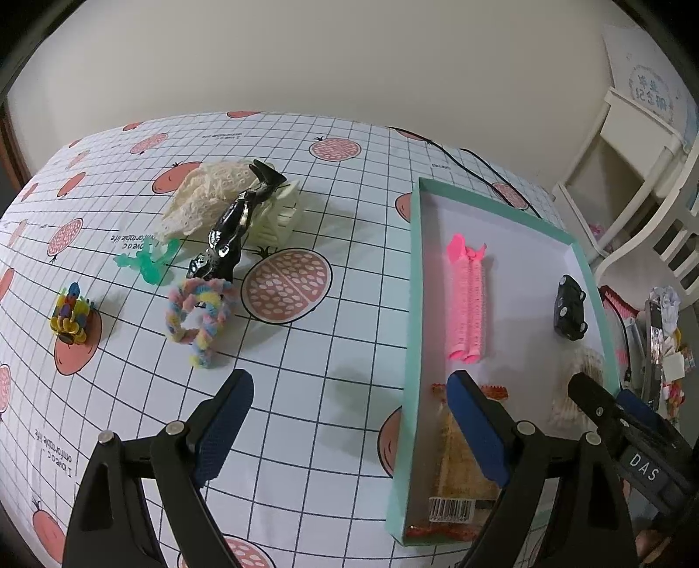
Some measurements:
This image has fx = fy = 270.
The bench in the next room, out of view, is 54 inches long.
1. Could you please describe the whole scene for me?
A white table covering with red fruit drawings has several small items on its left side, including a fluffy pastel ring and a shiny black object. On the right is a pale tray with a teal rim, holding a pink item, a small black toy car and packets. Dark gripper parts reach in from the bottom, and white furniture stands in the background.
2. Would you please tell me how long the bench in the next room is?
54 inches
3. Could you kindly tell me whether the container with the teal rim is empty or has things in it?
It has several things in it.
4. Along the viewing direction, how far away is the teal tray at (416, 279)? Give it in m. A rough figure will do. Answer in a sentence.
The distance between the camera and the teal tray at (416, 279) comes out to 0.19 m.
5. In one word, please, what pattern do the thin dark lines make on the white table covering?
Grid
